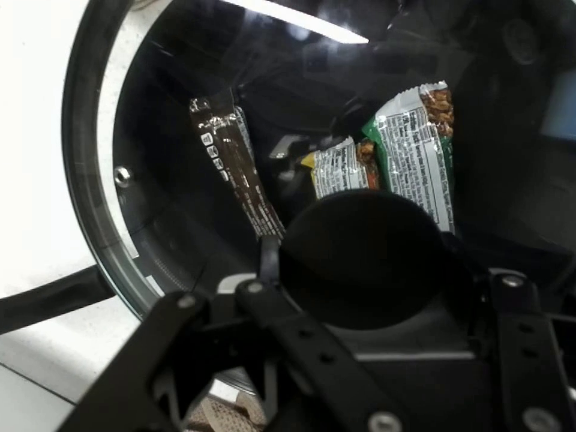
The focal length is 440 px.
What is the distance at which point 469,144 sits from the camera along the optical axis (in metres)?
0.27

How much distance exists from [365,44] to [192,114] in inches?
4.54

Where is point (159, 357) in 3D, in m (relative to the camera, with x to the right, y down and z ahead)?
(-0.027, 0.030, 0.093)

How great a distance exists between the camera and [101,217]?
9.53 inches

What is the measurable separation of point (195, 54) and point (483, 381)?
0.801 feet

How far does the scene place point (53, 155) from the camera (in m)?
0.35

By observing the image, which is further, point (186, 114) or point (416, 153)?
point (186, 114)

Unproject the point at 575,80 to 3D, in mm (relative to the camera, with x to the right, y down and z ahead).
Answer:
(155, -73, 240)

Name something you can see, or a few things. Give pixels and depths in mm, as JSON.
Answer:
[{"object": "brown packet", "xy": [229, 162], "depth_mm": 280}]

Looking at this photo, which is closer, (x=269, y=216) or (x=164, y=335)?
(x=164, y=335)

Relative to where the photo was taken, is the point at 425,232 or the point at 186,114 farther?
the point at 186,114

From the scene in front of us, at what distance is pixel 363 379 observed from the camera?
0.259 ft

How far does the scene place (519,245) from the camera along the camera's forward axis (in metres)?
0.28

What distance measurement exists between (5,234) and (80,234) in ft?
0.28

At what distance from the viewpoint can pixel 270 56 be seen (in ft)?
0.89

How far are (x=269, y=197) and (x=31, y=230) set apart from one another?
9.27 inches

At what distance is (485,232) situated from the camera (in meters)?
0.28

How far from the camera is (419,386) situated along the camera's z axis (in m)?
0.09
